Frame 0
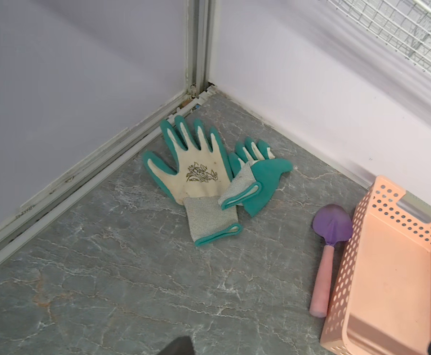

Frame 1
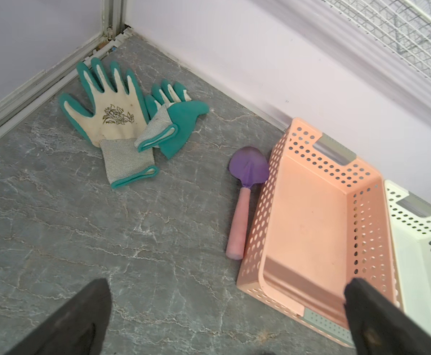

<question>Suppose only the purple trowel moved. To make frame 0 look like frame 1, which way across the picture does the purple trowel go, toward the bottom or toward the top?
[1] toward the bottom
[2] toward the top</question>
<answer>2</answer>
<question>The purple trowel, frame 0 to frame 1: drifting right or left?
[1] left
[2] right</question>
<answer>1</answer>
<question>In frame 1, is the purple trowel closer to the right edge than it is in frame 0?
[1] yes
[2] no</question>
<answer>2</answer>
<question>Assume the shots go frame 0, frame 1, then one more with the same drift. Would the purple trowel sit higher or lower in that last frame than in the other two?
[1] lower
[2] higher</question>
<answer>2</answer>
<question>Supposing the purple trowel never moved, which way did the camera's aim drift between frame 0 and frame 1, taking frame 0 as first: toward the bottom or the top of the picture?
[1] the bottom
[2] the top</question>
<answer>1</answer>
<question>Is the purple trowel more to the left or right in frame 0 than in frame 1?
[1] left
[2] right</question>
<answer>2</answer>
